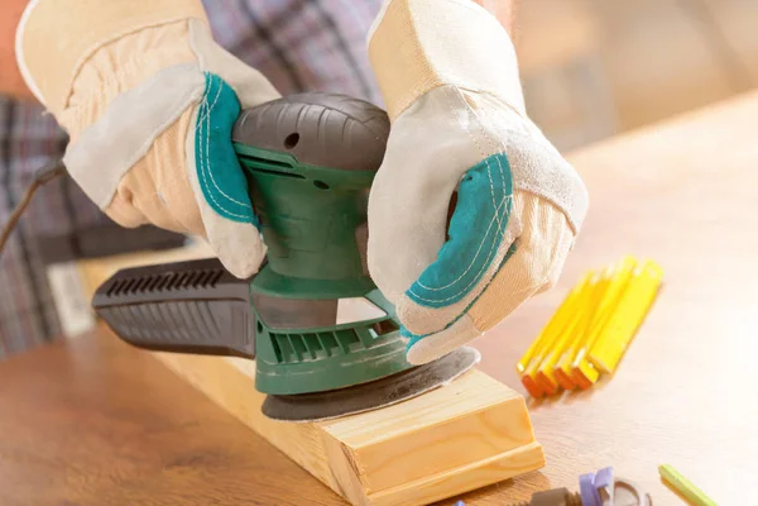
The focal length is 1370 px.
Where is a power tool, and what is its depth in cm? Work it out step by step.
Pixel: (293, 275)
Opposite edges: (278, 419), (312, 92)
Size in the image = sqrt((312 - 278)^2 + (419 - 92)^2) = 329 px
True size ≈ 15.5 cm
Distance from the camera = focal length * true size / size in the image = 1370 * 15.5 / 329 = 64.5 cm
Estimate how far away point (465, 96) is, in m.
0.564
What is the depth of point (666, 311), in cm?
72.6
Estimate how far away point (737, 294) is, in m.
0.726
